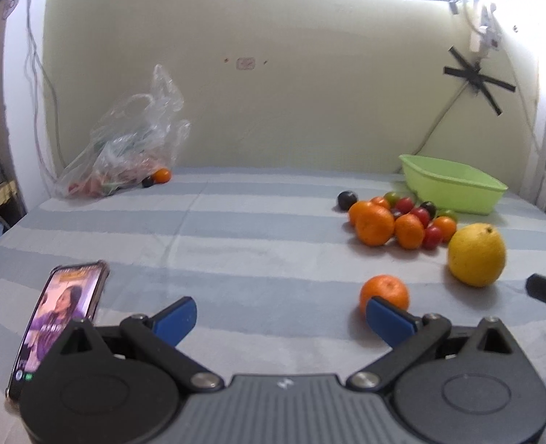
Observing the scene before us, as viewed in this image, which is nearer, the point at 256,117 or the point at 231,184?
the point at 231,184

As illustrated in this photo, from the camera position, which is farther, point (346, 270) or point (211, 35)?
point (211, 35)

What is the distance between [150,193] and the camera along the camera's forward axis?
16.19 inches

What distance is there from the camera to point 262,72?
46.3cm

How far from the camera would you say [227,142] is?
53.3cm

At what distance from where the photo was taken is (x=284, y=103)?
490 mm

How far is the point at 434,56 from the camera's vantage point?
40.7cm

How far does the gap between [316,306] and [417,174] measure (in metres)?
0.276

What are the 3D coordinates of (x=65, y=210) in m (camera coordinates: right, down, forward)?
(-0.357, -0.026, 0.364)

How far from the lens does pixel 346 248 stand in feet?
0.877

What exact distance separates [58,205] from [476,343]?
1.854ft

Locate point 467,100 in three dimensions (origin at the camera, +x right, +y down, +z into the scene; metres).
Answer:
(0.422, -0.277, 0.438)

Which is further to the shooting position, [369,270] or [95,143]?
[95,143]

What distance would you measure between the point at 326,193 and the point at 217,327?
27.8cm

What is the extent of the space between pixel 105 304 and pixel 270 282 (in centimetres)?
14.7

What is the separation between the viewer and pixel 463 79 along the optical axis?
1.367 ft

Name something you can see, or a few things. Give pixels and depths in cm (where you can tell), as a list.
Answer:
- phone [57, 321]
- lone mandarin [385, 294]
- small orange fruit [161, 174]: 45.5 cm
- clear plastic bag [128, 146]

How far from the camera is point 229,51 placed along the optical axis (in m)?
0.445
